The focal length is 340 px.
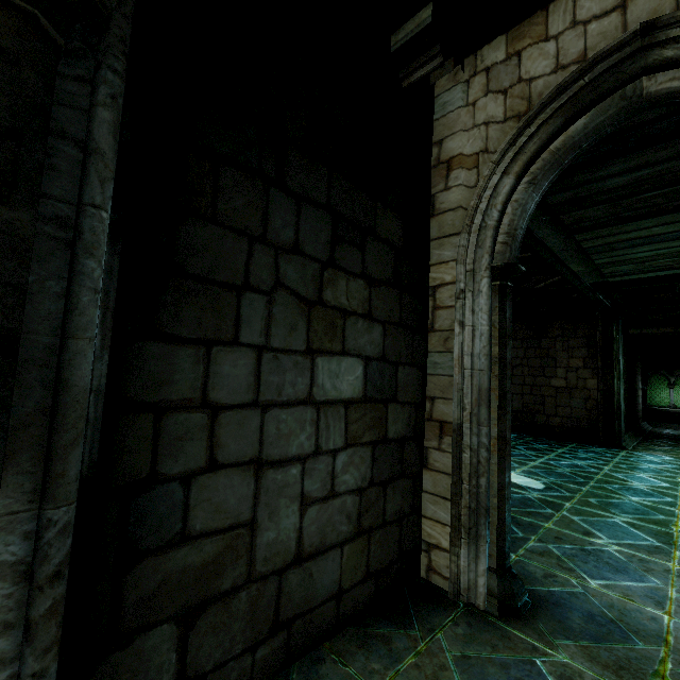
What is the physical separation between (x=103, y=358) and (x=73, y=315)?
0.92 ft

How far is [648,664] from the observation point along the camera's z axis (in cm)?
244

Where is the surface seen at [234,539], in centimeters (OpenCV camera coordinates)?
(-63, 119, 203)

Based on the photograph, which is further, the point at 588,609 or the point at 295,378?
the point at 588,609

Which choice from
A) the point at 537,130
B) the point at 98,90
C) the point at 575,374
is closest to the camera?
the point at 98,90

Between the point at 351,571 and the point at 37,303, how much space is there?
2.76m

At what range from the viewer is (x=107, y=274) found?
1276 mm

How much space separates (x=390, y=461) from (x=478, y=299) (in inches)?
68.5

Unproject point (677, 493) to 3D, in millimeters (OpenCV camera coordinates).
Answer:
(6391, 2909, 6441)

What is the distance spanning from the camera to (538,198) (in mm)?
3244

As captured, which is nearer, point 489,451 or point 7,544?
point 7,544

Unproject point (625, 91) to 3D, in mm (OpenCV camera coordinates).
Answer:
(2271, -1975, 2707)

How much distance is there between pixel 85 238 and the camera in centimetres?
106

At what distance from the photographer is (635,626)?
9.27 ft

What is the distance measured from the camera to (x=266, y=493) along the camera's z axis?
219cm

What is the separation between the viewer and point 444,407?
11.1 feet

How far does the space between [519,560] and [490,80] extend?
5051 millimetres

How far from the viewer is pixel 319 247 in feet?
8.41

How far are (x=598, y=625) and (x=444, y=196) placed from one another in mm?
4101

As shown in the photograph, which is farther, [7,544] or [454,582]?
[454,582]

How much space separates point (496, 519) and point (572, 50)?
4100 millimetres

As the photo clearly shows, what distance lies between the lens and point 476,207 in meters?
3.28

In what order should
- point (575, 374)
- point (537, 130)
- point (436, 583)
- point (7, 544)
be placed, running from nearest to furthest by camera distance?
point (7, 544), point (537, 130), point (436, 583), point (575, 374)
